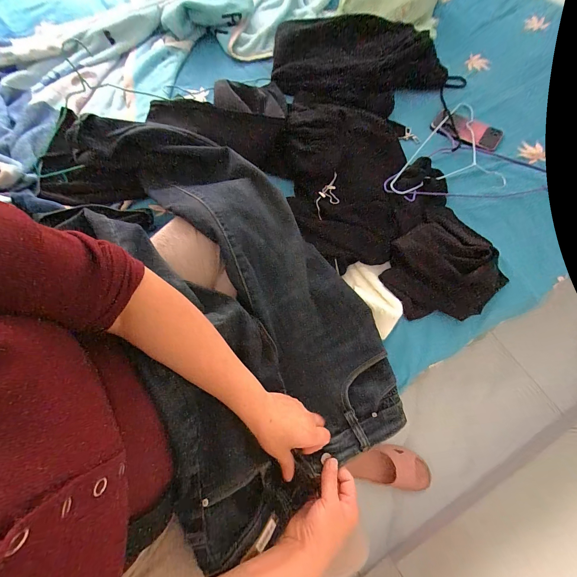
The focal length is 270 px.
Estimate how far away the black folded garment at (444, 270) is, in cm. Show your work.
Opposite edges: (404, 317), (491, 243)
Actual span ≈ 21.4 cm
Span in the image = √((491 − 404)² + (317 − 243)²) = 114 px
Depth = focal length × actual span ÷ span in the image = 270 × 21.4 ÷ 114 = 50.7 cm
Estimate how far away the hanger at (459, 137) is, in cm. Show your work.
Opposite edges: (470, 106), (399, 195)
Actual span ≈ 25.8 cm
Span in the image = √((470 − 399)² + (195 − 106)²) = 114 px
Depth = focal length × actual span ÷ span in the image = 270 × 25.8 ÷ 114 = 61.1 cm
